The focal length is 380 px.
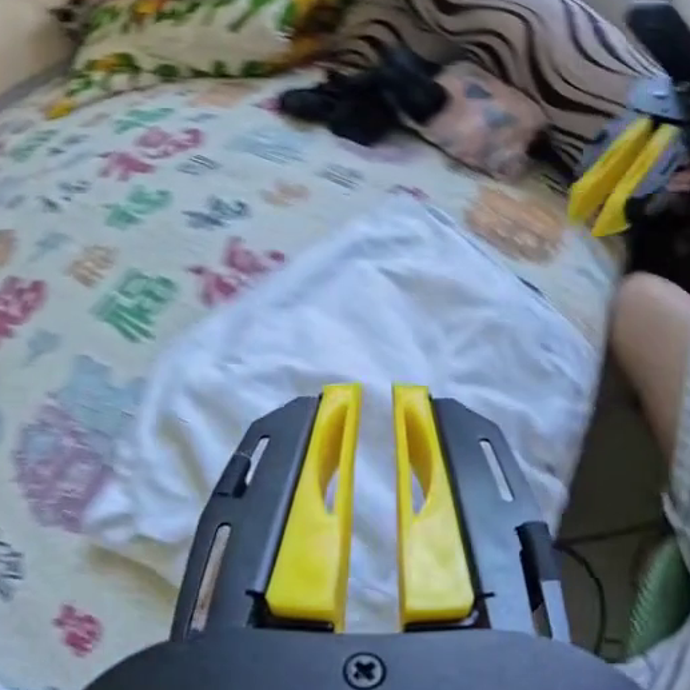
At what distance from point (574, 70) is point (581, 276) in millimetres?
430

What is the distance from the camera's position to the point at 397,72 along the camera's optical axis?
64.4 centimetres

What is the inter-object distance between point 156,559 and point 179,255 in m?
0.38

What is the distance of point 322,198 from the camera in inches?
22.24

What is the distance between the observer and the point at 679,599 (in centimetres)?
25.6

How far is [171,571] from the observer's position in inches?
11.05

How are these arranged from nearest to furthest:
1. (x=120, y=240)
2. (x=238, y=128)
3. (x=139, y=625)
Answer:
(x=139, y=625) → (x=120, y=240) → (x=238, y=128)

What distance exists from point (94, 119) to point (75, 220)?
1.735 ft

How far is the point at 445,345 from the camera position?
16.54 inches

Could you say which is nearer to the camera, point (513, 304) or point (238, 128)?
point (513, 304)

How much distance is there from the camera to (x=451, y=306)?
0.46 m

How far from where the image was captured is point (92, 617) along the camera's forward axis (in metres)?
0.25

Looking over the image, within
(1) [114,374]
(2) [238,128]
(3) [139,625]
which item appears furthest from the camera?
(2) [238,128]

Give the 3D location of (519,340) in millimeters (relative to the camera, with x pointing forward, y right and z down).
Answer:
(434, 215, -8)

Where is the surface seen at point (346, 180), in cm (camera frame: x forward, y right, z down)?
(60.1, 0.0, -27.4)

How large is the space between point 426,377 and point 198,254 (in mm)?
339

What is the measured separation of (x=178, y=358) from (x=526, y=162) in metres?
0.73

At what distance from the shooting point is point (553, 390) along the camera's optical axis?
403 millimetres

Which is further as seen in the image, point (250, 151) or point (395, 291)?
point (250, 151)

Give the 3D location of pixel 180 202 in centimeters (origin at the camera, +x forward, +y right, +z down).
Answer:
(55.6, -26.4, -23.1)

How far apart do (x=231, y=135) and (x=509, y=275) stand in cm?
60.3

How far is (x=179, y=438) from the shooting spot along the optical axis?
1.134 ft

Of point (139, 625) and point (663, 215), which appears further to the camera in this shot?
point (663, 215)
